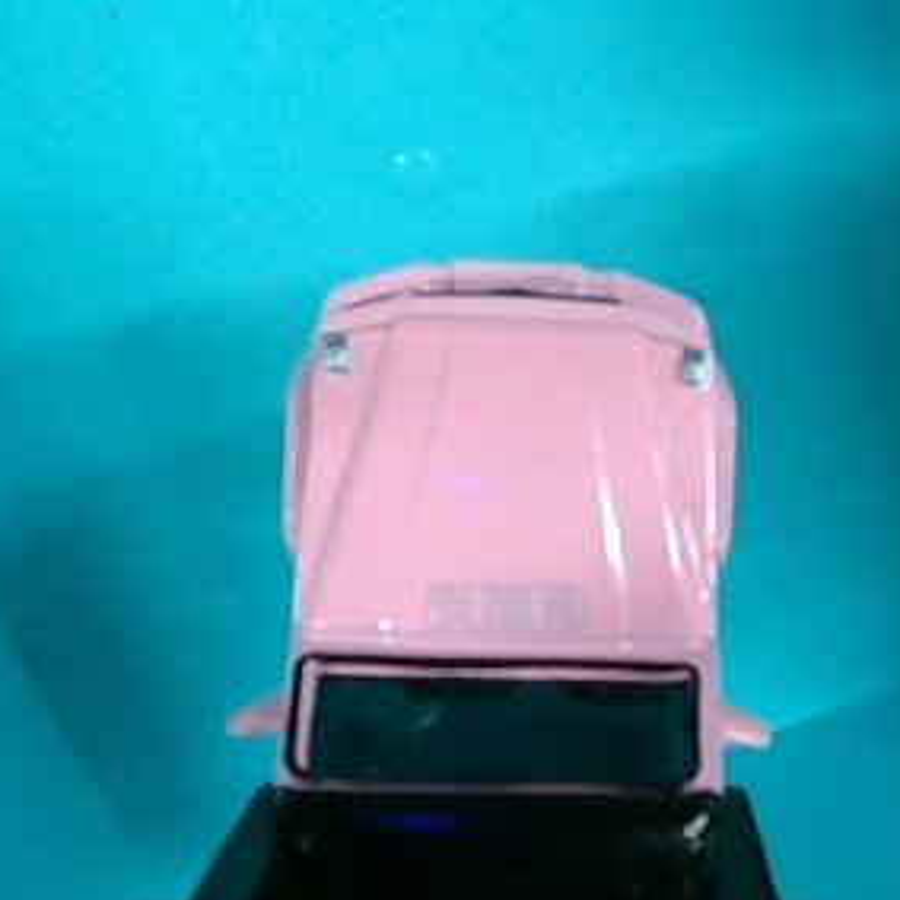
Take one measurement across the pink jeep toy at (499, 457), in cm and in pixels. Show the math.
Actual span: about 5.9 cm
Edges: (499, 265), (499, 790)
Apparent span = 790 - 265 = 525 px
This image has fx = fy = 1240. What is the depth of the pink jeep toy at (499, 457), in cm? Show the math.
Distance = focal length * actual span / apparent span = 1240 * 5.9 / 525 = 13.9 cm
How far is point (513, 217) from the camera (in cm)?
23.5
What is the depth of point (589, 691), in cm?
13.4
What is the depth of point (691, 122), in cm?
23.2
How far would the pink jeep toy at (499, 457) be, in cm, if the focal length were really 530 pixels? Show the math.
Distance = focal length * actual span / apparent span = 530 * 5.9 / 525 = 6.0 cm
